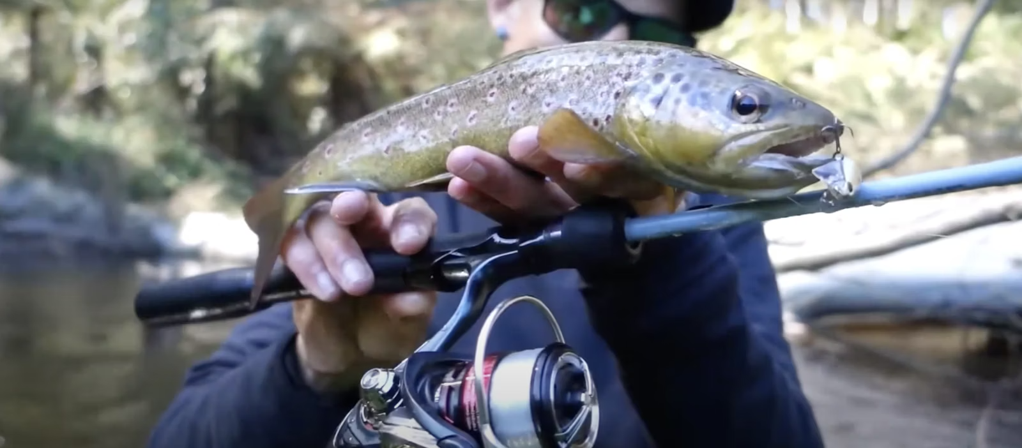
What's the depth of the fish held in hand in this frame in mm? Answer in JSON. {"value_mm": 601}
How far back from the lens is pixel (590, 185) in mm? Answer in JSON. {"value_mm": 629}
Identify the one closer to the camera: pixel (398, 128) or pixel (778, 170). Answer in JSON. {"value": "pixel (778, 170)"}
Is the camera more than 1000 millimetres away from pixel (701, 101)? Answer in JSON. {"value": false}
